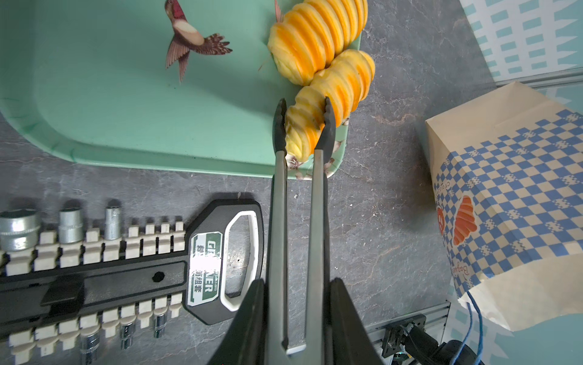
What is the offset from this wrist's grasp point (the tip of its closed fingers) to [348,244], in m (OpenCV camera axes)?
(0.094, 0.060, 0.264)

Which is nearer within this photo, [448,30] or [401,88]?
[401,88]

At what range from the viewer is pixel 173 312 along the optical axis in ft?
0.667

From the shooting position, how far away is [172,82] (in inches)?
7.24

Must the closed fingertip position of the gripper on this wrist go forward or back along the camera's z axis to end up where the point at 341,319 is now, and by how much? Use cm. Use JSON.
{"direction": "back", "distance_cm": 2.4}

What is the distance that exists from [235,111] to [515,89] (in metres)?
0.482

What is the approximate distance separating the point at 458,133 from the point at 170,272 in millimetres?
472

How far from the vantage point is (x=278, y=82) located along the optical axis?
0.239 metres

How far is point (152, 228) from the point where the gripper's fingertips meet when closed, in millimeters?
160

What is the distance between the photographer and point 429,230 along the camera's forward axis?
1.761 feet

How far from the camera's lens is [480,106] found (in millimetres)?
373

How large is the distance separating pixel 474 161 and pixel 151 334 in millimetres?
478

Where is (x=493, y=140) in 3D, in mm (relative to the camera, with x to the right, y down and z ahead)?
(323, -55, 332)

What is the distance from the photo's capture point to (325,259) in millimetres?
87

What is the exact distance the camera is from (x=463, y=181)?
32.6cm

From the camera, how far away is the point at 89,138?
0.160 meters

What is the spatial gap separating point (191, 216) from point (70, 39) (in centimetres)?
15.6

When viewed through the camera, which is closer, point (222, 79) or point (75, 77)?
point (75, 77)

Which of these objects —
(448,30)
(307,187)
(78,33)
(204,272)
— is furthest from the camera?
(448,30)

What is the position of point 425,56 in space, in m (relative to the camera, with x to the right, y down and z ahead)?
(0.266, -0.230, 0.417)

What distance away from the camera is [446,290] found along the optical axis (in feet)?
2.210

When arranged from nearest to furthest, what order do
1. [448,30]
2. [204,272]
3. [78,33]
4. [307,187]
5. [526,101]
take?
[78,33] < [204,272] < [307,187] < [526,101] < [448,30]

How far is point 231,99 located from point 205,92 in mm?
26

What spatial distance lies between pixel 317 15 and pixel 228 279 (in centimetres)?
29.0

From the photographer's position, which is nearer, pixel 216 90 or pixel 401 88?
pixel 216 90

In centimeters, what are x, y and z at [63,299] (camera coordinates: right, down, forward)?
(-16.3, 8.1, 14.4)

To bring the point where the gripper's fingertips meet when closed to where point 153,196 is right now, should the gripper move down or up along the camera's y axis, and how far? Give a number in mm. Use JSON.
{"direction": "up", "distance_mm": 33}
